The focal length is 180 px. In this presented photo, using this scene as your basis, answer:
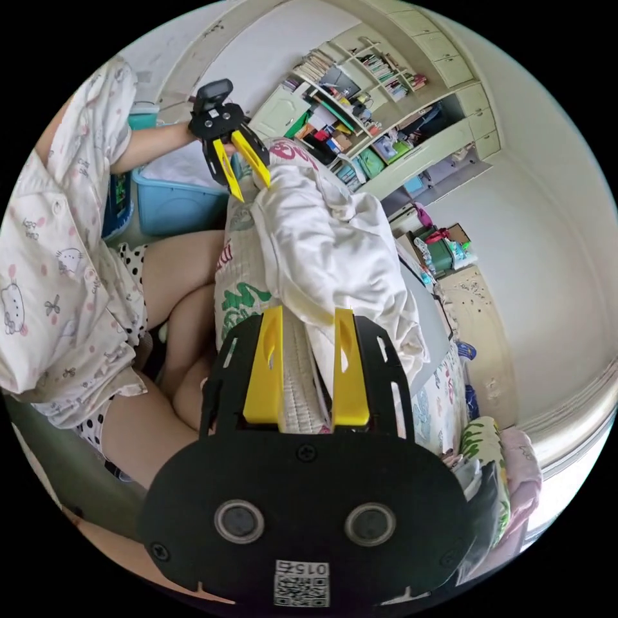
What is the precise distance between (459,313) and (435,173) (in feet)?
7.783

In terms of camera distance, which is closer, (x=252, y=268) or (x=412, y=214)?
(x=252, y=268)

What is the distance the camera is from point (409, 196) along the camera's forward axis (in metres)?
2.512

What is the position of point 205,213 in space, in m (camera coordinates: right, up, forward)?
(-0.432, 0.421, 0.623)

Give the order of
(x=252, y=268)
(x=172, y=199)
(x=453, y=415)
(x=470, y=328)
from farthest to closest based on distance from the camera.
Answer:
1. (x=470, y=328)
2. (x=453, y=415)
3. (x=172, y=199)
4. (x=252, y=268)

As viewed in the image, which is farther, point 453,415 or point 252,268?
point 453,415

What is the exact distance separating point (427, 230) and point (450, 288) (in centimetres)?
89.3

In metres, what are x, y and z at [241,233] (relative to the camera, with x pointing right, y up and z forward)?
(-0.147, 0.175, 0.356)

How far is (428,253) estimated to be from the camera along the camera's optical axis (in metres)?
1.958

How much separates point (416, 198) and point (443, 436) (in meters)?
3.447

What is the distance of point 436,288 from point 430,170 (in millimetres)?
2157

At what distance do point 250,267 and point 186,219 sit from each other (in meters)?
0.580

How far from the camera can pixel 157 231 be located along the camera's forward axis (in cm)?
56.6

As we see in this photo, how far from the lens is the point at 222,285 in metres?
0.343

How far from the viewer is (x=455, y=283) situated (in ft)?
6.614

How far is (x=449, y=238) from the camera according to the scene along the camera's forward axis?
2.075 m

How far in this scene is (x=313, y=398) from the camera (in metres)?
0.206

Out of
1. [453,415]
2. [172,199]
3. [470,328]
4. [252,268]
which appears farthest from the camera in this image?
[470,328]

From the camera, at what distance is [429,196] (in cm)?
230.8

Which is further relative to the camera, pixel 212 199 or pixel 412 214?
pixel 412 214

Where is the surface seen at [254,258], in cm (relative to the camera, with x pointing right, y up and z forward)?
(-10.2, 10.4, 32.2)

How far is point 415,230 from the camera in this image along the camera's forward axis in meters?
2.271

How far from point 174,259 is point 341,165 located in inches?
101.79
